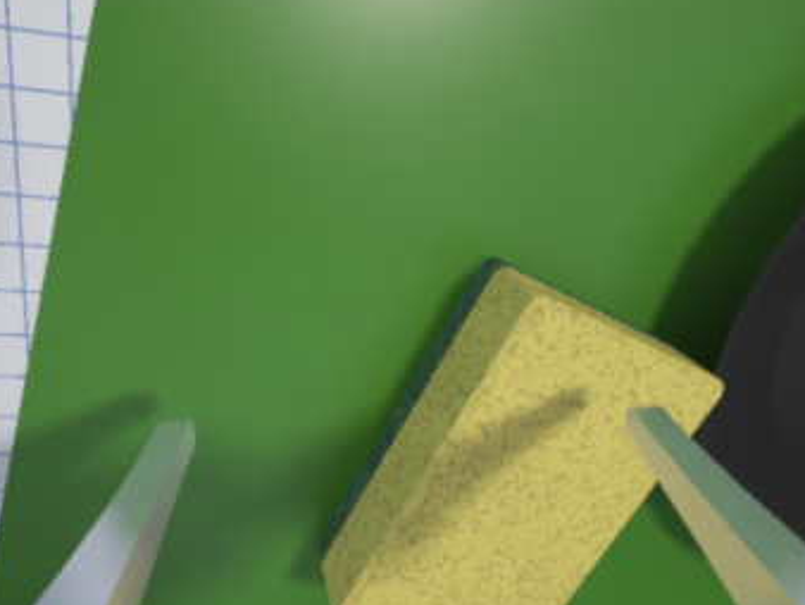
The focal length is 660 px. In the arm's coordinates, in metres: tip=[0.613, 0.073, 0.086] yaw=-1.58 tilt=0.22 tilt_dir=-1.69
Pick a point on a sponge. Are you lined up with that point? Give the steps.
Sponge: pixel (503, 468)
Going straight down, the gripper lands at: (369, 349)
Gap right in the image ≈ 0.025 m
Gap up in the image ≈ -0.021 m
Image right, in the arm's axes = (cos(yaw), sin(yaw)) = (cos(-1.58), sin(-1.58)) = (-0.009, -1.000)
Image up, in the arm's axes = (-sin(yaw), cos(yaw)) = (1.000, -0.009)
Move = gap right × image right + gap up × image up = 0.025 × (-0.009, -1.000) + (-0.021) × (1.000, -0.009) = (-0.021, -0.025) m
Goal = tip + move = (0.613, 0.073) + (-0.021, -0.025) = (0.592, 0.048) m
Distance to move = √((-0.021)² + (-0.025)²) = 0.033 m
Lined up (within 0.02 m)? 0.033 ≥ 0.02, so no
